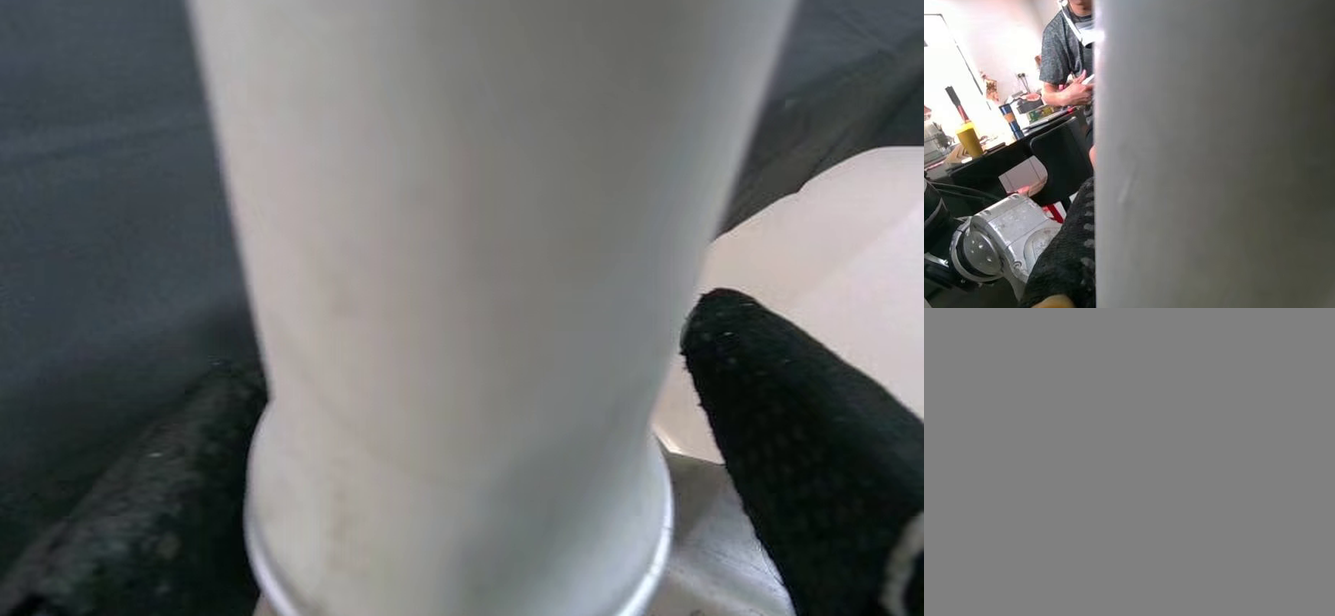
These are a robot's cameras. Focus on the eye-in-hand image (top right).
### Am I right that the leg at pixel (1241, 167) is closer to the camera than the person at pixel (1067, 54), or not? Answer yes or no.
Yes.

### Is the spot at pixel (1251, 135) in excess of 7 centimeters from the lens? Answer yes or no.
No.

